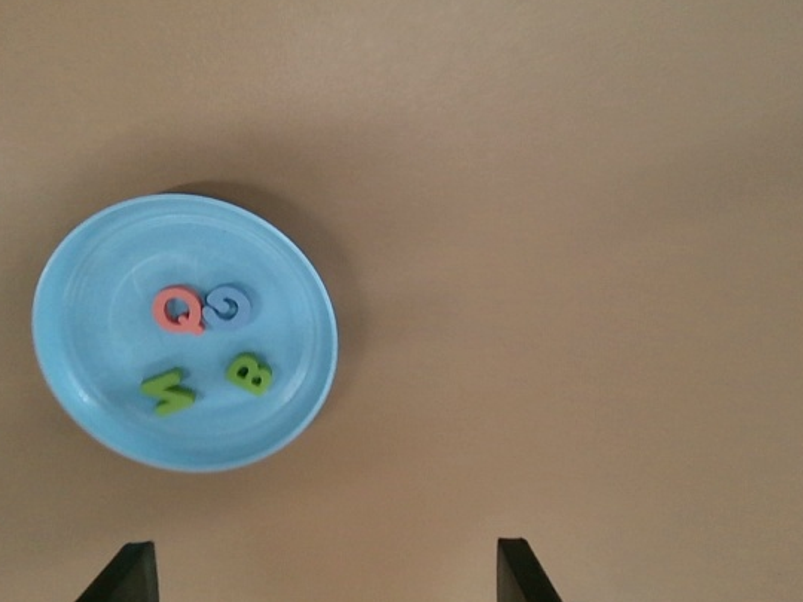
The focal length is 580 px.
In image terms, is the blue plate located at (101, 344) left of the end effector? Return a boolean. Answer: true
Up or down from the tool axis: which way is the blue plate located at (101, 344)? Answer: Move up.
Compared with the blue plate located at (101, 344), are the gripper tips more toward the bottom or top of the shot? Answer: The gripper tips are nearer the bottom of the shot than the blue plate located at (101, 344).
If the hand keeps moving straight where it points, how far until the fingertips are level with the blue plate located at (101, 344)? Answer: The blue plate located at (101, 344): 23.8 centimeters.
